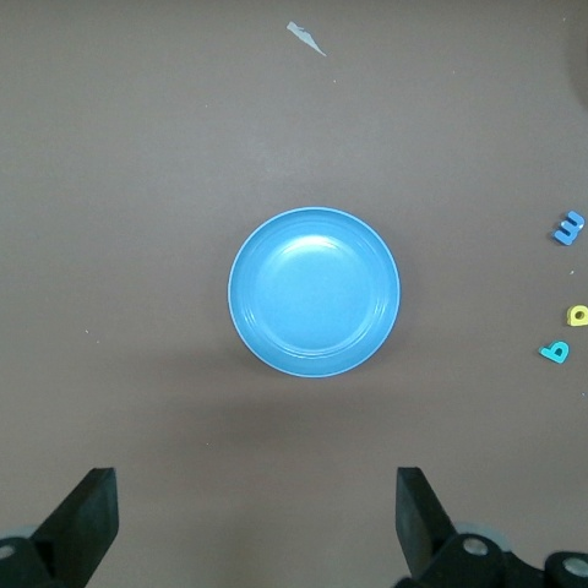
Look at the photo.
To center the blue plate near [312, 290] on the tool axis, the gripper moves 0.039 m to the right and 0.037 m up.
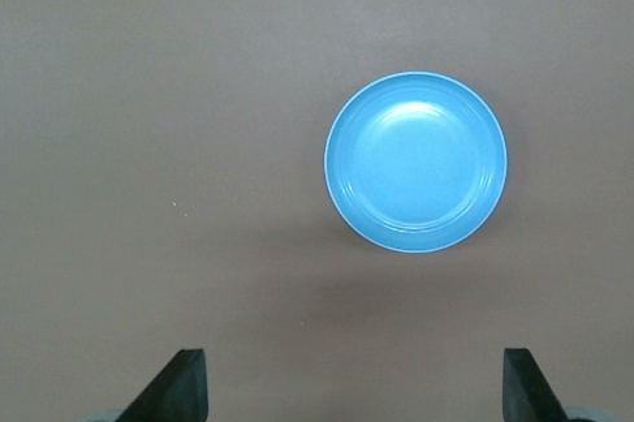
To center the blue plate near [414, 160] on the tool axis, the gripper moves 0.039 m to the right and 0.037 m up.
